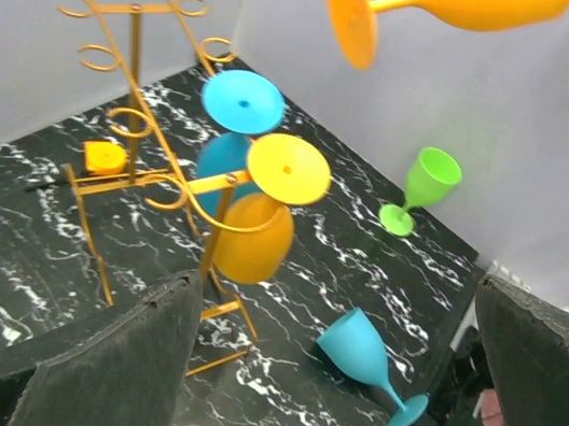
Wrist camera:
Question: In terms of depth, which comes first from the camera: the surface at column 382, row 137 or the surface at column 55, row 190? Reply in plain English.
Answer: The surface at column 55, row 190, by the look of it.

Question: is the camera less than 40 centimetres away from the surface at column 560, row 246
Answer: no

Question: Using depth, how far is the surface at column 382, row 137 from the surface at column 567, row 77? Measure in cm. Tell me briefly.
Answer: Close to 36.1 centimetres.

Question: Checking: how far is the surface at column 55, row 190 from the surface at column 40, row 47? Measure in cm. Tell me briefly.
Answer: Just about 20.1 centimetres.

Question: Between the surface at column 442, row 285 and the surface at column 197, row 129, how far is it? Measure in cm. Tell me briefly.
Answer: About 54.3 centimetres, straight-line.

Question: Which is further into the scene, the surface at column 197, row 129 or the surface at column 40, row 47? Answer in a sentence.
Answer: It's the surface at column 197, row 129.

